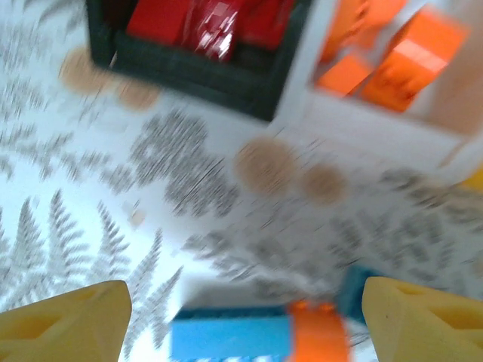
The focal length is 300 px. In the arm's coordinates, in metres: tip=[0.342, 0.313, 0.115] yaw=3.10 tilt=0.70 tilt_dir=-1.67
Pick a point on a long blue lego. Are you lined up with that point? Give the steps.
Long blue lego: pixel (213, 333)
Spot straight below the gripper: (239, 276)
Offset right in the image ~ -0.014 m
Offset up in the image ~ -0.027 m
Image right, in the arm's axes = (cos(yaw), sin(yaw)) = (cos(3.10), sin(3.10)) = (-0.999, 0.042)
Image up, in the arm's axes = (-sin(yaw), cos(yaw)) = (-0.042, -0.999)
Move = offset right * image right + offset up * image up = -0.014 * (-0.999, 0.042) + (-0.027) * (-0.042, -0.999) = (0.015, 0.026) m
Target = tip + move = (0.342, 0.313) + (0.015, 0.026) = (0.357, 0.339) m
Length of the move = sqrt(0.015**2 + 0.026**2) = 0.030 m
Lined up (within 0.02 m)? 0.030 >= 0.02, so no
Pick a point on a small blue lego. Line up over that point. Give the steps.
Small blue lego: pixel (349, 296)
Spot straight below the gripper: (239, 276)
Offset right in the image ~ 0.065 m
Offset up in the image ~ -0.011 m
Image right, in the arm's axes = (cos(yaw), sin(yaw)) = (cos(3.10), sin(3.10)) = (-0.999, 0.042)
Image up, in the arm's axes = (-sin(yaw), cos(yaw)) = (-0.042, -0.999)
Move = offset right * image right + offset up * image up = 0.065 * (-0.999, 0.042) + (-0.011) * (-0.042, -0.999) = (-0.064, 0.014) m
Target = tip + move = (0.342, 0.313) + (-0.064, 0.014) = (0.278, 0.327) m
Length of the move = sqrt((-0.064)**2 + 0.014**2) = 0.066 m
Already lined up (within 0.02 m)? 0.066 >= 0.02, so no
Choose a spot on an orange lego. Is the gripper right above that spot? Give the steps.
Orange lego: pixel (343, 78)
Spot straight below the gripper: (239, 276)
Offset right in the image ~ 0.065 m
Offset up in the image ~ 0.119 m
Image right, in the arm's axes = (cos(yaw), sin(yaw)) = (cos(3.10), sin(3.10)) = (-0.999, 0.042)
Image up, in the arm's axes = (-sin(yaw), cos(yaw)) = (-0.042, -0.999)
Move = offset right * image right + offset up * image up = 0.065 * (-0.999, 0.042) + 0.119 * (-0.042, -0.999) = (-0.070, -0.116) m
Target = tip + move = (0.342, 0.313) + (-0.070, -0.116) = (0.272, 0.197) m
Length of the move = sqrt((-0.070)**2 + (-0.116)**2) = 0.135 m
Lined up (within 0.02 m)? 0.135 >= 0.02, so no
